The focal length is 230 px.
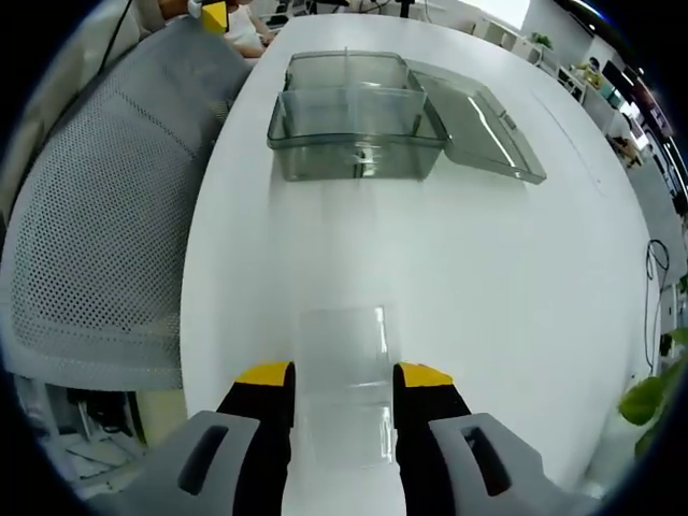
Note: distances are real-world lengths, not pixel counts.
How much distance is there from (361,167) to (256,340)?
0.134 metres

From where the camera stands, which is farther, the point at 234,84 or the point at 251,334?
the point at 234,84

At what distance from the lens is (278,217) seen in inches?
6.07

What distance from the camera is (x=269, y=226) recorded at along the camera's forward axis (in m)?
0.152

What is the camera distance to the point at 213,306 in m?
0.135

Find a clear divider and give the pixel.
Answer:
(341, 350)

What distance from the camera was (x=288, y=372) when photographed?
0.316 ft

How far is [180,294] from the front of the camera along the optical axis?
0.148 metres

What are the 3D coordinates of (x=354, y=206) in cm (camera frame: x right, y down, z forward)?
(0.7, -4.0, 15.7)

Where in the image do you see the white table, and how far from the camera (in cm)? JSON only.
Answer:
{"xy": [355, 246], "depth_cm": 14.8}

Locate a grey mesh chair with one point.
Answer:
(96, 215)

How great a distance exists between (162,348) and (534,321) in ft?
0.933

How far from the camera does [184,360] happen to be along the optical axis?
12.2 cm

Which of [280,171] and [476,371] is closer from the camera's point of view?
[476,371]

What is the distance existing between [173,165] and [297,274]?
17.9cm

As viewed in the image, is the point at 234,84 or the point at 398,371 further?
the point at 234,84

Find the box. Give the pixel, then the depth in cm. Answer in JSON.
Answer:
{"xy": [355, 133], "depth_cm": 11.7}

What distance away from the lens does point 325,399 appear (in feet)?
0.390

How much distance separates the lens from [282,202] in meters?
0.158

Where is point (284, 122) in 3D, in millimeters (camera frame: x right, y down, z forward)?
(-47, -111, 149)

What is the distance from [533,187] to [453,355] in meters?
0.197
